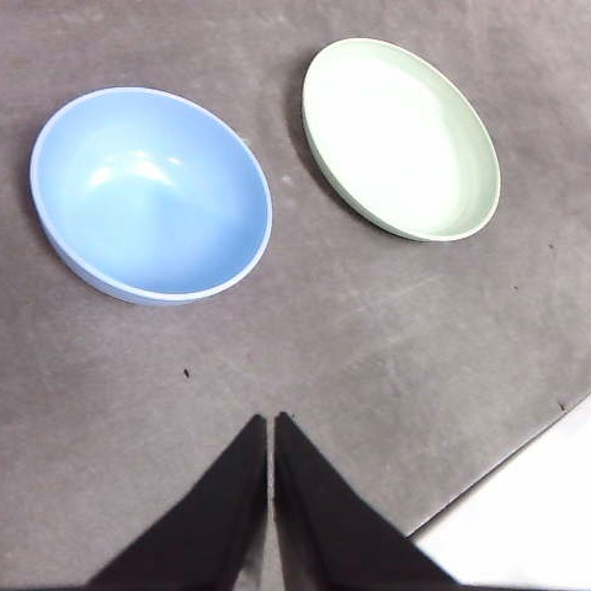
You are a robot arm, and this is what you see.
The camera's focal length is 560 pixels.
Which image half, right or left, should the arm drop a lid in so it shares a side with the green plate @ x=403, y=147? right
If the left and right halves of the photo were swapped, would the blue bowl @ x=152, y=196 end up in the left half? no
